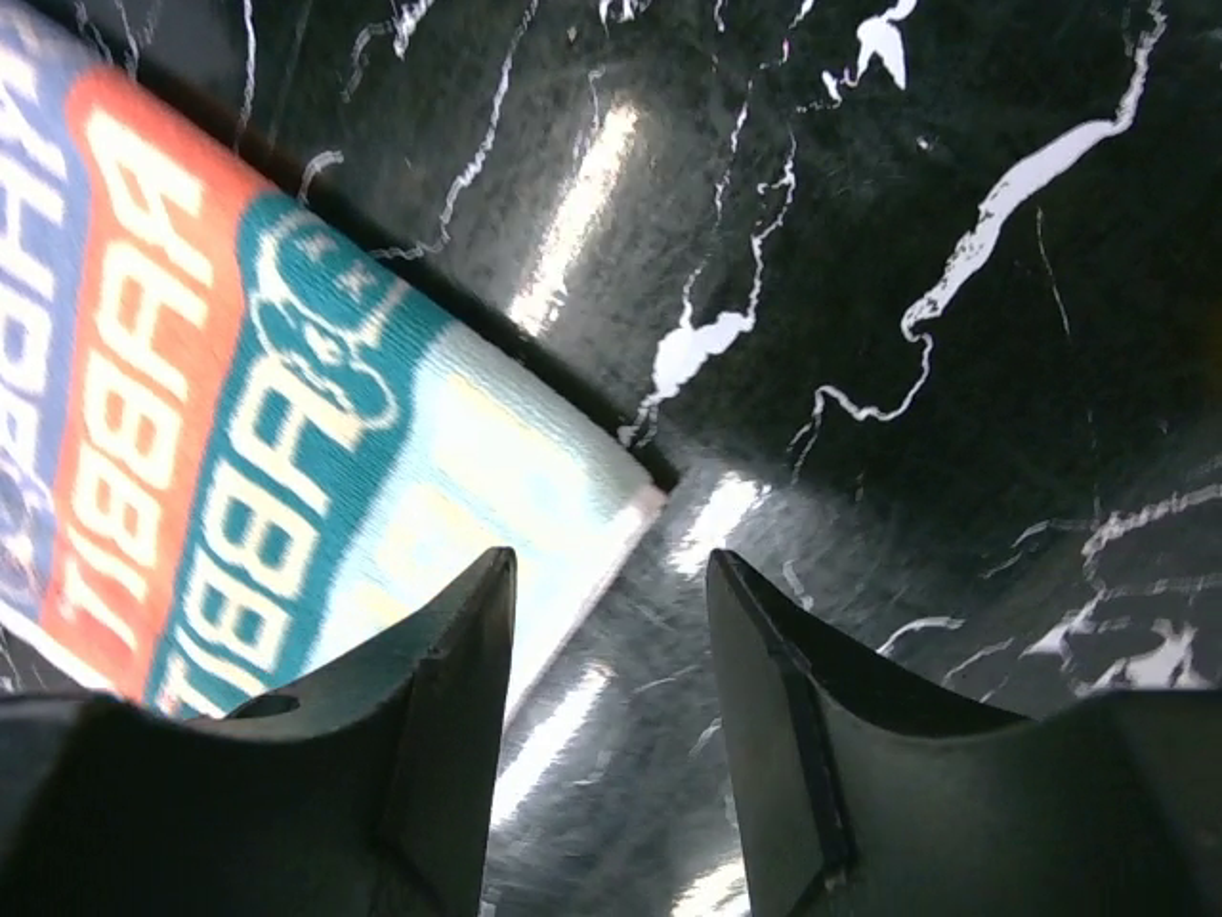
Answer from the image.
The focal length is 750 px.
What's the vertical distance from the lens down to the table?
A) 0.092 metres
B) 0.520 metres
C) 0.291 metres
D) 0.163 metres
D) 0.163 metres

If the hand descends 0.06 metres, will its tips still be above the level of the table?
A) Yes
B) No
B) No

